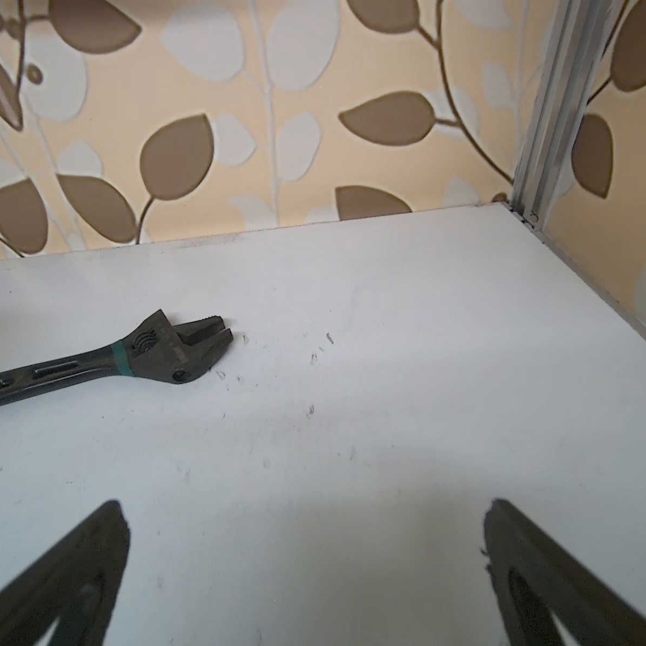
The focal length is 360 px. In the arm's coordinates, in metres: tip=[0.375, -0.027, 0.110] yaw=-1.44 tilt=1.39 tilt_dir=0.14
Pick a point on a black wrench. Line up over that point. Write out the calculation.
Black wrench: pixel (112, 364)
Going straight down, the gripper lands at: (320, 640)
Gap right in the picture ≈ -0.154 m
Gap up in the picture ≈ 0.161 m
Picture right, in the arm's axes = (cos(yaw), sin(yaw)) = (cos(-1.44), sin(-1.44)) = (0.130, -0.991)
Picture up, in the arm's axes = (-sin(yaw), cos(yaw)) = (0.991, 0.130)
Move = gap right · picture right + gap up · picture up = -0.154 · (0.130, -0.991) + 0.161 · (0.991, 0.130) = (0.140, 0.174) m
New position = tip + move = (0.375, -0.027) + (0.140, 0.174) = (0.515, 0.147) m
Length of the move = √(0.140² + 0.174²) = 0.223 m
Lined up already (within 0.02 m)? 0.223 ≥ 0.02, so no
